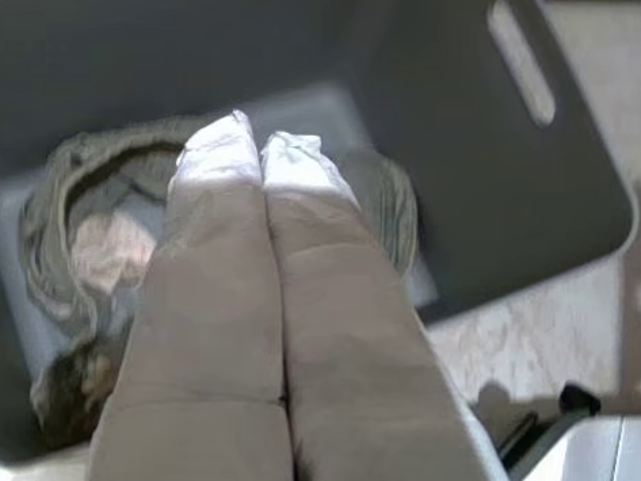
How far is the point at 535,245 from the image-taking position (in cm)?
59.5

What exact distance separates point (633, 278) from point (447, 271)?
184 mm

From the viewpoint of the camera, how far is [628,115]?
0.85 meters

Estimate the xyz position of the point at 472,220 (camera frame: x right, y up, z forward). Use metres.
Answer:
(0.107, 0.015, 0.673)

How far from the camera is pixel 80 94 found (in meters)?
0.63

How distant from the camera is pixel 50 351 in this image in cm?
68.4

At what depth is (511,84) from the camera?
56.8 cm

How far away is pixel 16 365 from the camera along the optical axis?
0.64 meters

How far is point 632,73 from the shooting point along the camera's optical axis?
0.86m

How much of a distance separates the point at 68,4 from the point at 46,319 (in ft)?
0.87

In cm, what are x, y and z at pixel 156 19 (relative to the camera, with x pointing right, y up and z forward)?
(-11.2, 15.0, 58.4)

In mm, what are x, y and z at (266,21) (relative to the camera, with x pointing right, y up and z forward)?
(-42, 163, 654)

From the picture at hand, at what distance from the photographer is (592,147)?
518 millimetres

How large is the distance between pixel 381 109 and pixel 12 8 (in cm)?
33.8

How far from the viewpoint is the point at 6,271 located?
68.6 cm

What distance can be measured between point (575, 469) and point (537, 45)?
0.23 m
